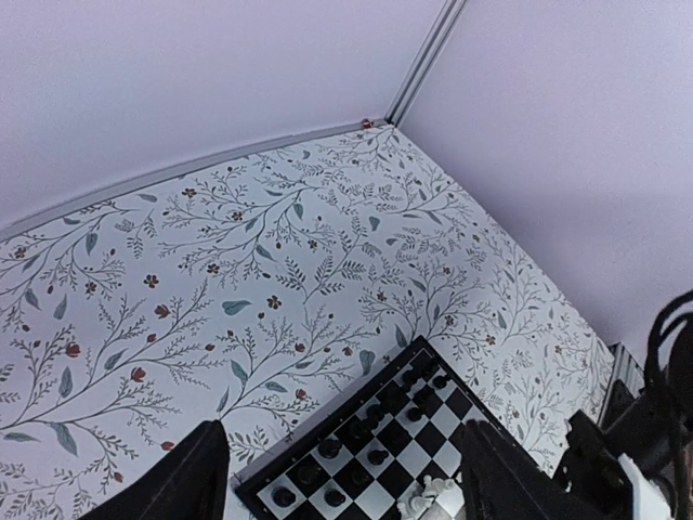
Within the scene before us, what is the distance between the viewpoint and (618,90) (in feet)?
1.561

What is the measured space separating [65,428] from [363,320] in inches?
13.76

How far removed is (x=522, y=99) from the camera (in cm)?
61.4

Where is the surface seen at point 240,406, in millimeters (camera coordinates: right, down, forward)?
(-99, 147, 328)

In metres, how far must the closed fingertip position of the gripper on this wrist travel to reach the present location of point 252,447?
0.263

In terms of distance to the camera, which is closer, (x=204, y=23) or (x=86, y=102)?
(x=86, y=102)

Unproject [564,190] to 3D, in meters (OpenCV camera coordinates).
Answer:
(0.431, -0.126, 0.624)

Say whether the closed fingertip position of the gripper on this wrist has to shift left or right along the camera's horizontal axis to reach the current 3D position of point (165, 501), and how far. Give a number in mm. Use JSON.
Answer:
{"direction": "left", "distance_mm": 36}

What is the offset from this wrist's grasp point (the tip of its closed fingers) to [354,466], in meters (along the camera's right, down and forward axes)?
(0.011, 0.150, 0.220)

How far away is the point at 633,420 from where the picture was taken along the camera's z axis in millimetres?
188

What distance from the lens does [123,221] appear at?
1.305 feet

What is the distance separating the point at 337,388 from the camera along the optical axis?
377 mm

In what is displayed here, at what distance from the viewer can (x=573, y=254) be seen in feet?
2.149

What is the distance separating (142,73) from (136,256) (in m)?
0.215

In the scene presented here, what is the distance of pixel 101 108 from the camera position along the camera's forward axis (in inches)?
13.58

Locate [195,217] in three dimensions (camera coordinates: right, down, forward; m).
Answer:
(-0.187, -0.048, 0.443)

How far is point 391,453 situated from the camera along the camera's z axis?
33.3 cm

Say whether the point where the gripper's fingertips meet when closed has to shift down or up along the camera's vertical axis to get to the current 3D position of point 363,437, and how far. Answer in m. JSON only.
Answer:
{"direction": "down", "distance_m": 0.127}

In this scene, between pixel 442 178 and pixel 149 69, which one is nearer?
pixel 149 69

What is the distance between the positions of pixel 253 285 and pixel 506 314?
0.389 m

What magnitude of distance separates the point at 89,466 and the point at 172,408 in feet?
0.331

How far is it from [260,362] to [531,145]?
0.623 m

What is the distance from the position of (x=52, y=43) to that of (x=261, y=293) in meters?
0.360

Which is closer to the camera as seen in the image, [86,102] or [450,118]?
[86,102]

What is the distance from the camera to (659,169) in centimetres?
47.3

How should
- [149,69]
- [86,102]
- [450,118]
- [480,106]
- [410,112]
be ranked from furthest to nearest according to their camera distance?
[410,112] > [450,118] > [480,106] > [149,69] > [86,102]

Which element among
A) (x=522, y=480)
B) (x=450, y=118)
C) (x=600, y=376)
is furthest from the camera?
(x=450, y=118)
